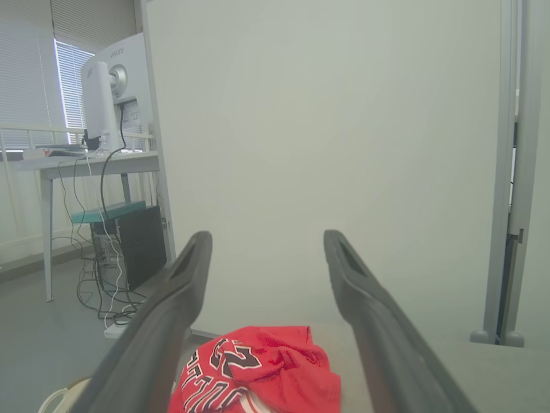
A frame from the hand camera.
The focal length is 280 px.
How far is the spot at pixel (132, 89) from me, looking through this camera?
about 40.3 inches
Along the viewing direction, how far away is the garment @ (259, 366)?
about 15.0 inches
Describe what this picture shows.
Two dark gripper fingers reach toward a crumpled red jersey in front of a large white panel, with a desk, a monitor and tangled cables on the left.
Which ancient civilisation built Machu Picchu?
The Inca
How far off is the spot at pixel (238, 311) from whoever took this picture?
about 37.3 inches
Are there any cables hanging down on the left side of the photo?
Yes, several cables hang down there.
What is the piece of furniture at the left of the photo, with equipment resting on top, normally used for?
Holding things at working height
